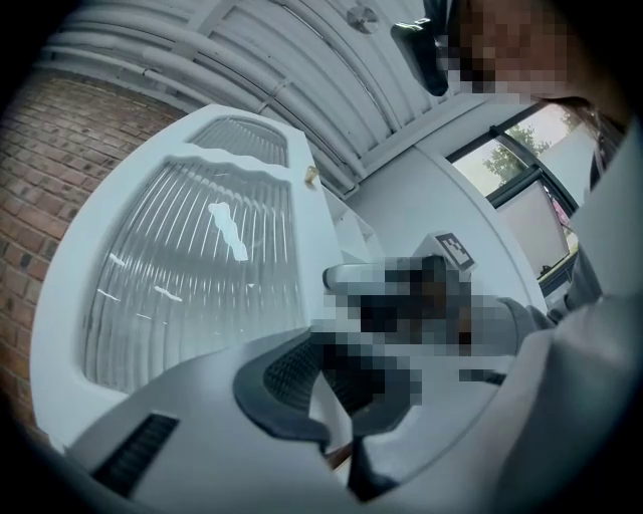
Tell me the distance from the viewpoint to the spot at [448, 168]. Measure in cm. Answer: About 95.8 centimeters from the camera.
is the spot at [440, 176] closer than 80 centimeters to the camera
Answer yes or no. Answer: no
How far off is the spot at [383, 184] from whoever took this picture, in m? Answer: Its depth is about 1.384 meters.
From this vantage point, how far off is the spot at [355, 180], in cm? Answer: It's 133.9 centimeters away.
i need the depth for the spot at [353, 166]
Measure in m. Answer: 1.148 meters, roughly.
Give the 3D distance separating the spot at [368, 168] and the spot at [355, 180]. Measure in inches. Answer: I get 10.9 inches.
